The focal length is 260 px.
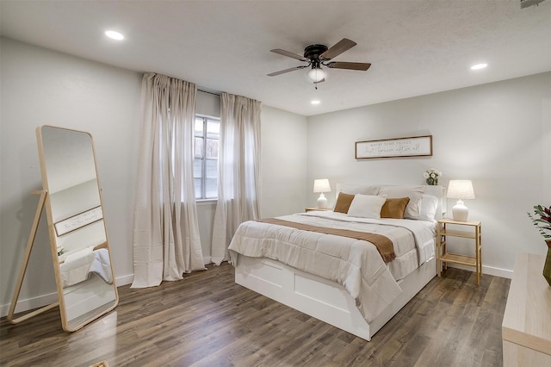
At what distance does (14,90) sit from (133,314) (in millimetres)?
2421

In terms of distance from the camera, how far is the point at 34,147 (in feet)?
8.64

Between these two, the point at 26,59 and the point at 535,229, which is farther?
the point at 535,229

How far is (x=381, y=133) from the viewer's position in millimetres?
4539

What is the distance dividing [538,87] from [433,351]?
11.2 feet

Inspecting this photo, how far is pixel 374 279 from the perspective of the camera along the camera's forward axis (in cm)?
213

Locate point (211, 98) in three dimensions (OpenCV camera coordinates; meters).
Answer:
(-0.98, -1.30, 4.05)

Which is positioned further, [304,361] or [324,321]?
[324,321]

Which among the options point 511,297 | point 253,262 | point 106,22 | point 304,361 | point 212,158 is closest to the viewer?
point 511,297

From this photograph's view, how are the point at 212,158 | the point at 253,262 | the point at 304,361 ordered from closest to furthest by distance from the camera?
the point at 304,361 < the point at 253,262 < the point at 212,158

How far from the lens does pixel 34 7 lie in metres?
2.02

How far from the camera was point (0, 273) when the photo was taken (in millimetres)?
2459

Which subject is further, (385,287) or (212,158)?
(212,158)

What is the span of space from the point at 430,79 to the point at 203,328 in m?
3.91

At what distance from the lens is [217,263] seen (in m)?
3.97

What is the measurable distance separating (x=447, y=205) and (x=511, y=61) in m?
1.95

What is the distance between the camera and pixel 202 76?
11.2 ft

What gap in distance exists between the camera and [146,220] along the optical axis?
10.6ft

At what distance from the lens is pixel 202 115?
3979 mm

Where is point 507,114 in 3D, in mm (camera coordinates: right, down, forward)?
(3016, -901, 3430)

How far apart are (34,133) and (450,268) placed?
5.35 m

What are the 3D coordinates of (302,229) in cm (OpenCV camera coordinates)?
(28, 48, 273)

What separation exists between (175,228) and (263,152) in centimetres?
206
